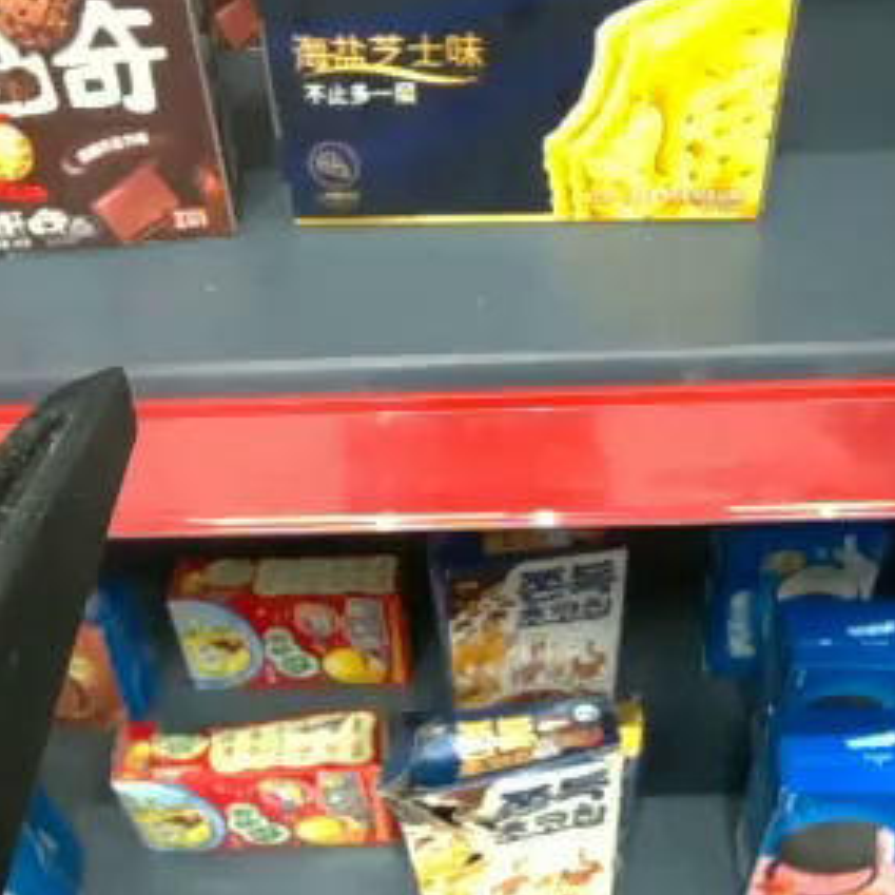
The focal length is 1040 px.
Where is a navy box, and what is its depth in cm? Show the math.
Position in the image: (526, 39)
Edges: (267, 55), (785, 55)
Size in the image = 785 - 267 = 518 px
Real size: about 16.0 cm
Depth = focal length * real size / size in the image = 1040 * 16.0 / 518 = 32.1 cm
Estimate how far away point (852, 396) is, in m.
0.30
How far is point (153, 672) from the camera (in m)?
0.63
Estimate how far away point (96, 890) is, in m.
0.61
